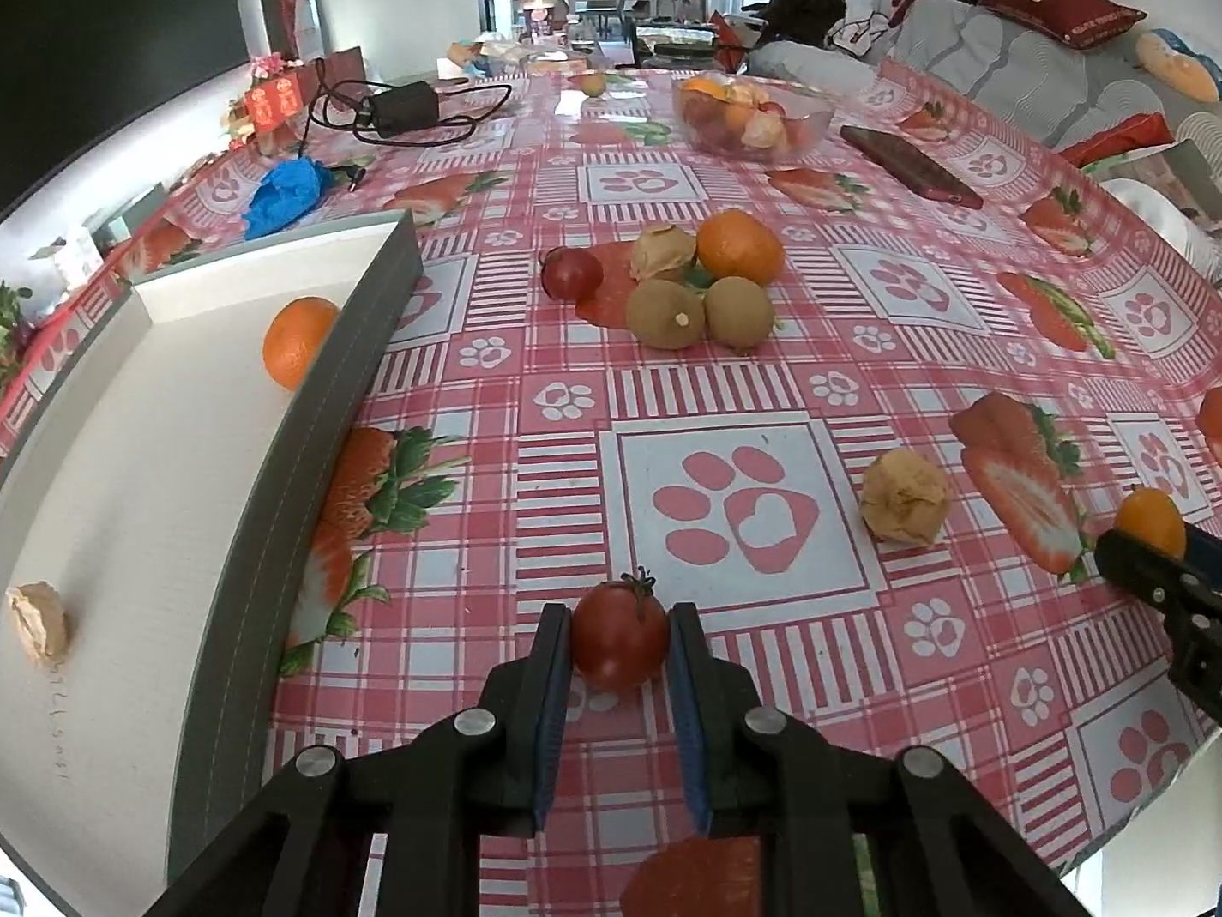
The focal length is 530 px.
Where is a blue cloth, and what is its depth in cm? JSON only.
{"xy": [289, 190], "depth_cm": 30.1}
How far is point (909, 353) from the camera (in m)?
0.191
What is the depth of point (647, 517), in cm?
14.7
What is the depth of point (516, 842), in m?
0.097
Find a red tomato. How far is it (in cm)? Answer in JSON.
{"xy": [619, 645], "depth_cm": 10.8}
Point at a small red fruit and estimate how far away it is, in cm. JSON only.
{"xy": [572, 274], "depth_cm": 19.4}
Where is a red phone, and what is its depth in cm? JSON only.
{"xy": [909, 165], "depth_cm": 33.7}
